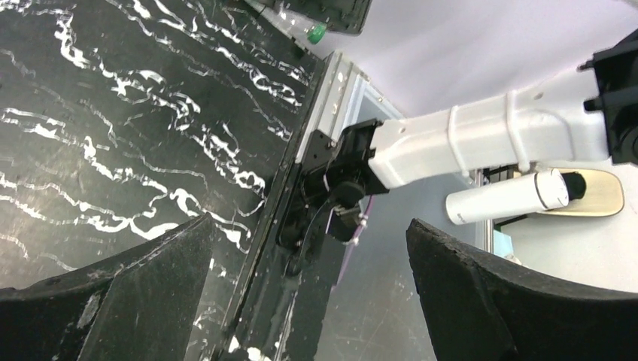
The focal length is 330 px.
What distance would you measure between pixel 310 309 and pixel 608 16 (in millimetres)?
585

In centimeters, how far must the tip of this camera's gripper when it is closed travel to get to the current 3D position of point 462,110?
23.1

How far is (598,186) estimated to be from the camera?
6.233ft

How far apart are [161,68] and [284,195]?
0.221m

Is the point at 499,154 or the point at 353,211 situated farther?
the point at 353,211

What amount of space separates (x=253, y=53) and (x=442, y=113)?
0.985ft

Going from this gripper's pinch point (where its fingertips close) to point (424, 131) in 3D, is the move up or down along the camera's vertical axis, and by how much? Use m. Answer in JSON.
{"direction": "up", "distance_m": 0.071}

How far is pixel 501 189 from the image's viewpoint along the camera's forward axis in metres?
0.615

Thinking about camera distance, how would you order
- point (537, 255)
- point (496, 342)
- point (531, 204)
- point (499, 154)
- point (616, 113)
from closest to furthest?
point (496, 342) < point (616, 113) < point (499, 154) < point (531, 204) < point (537, 255)

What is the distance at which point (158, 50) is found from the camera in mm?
395

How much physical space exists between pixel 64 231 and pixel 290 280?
0.822ft

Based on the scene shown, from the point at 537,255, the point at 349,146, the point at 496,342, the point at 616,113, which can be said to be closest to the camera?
the point at 496,342

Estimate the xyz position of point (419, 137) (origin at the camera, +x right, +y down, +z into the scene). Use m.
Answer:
(0.106, -0.046, 0.325)

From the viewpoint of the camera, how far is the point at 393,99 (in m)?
0.678

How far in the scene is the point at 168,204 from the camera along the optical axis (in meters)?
0.355

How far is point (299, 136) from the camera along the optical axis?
19.73 inches

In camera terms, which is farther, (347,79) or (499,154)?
(347,79)

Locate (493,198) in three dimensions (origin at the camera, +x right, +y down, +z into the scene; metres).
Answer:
(0.348, 0.030, 0.625)

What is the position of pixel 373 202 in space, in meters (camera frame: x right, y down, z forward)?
(0.104, 0.033, 0.565)

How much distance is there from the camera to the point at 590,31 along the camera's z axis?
477 millimetres

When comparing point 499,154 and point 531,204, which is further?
point 531,204

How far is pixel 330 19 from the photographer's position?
12.17 inches

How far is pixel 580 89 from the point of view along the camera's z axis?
241mm

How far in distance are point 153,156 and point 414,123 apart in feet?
0.939

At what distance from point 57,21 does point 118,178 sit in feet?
0.583

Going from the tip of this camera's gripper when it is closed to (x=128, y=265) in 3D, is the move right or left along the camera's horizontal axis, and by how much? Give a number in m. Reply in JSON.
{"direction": "left", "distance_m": 0.048}

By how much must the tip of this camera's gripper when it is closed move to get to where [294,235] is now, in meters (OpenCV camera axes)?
(-0.023, 0.052, 0.291)
